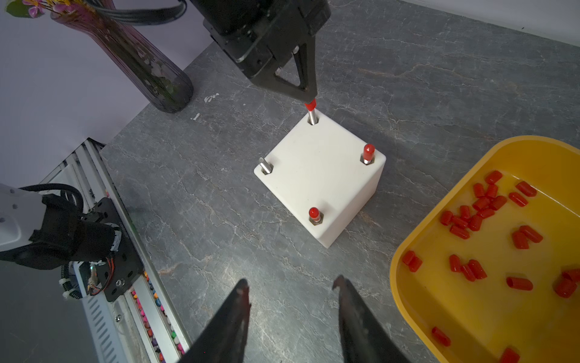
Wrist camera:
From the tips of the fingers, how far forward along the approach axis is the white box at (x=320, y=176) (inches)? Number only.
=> 5.3
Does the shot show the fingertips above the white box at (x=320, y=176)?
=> no
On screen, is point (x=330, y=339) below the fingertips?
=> yes
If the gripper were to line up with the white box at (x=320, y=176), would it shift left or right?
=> right
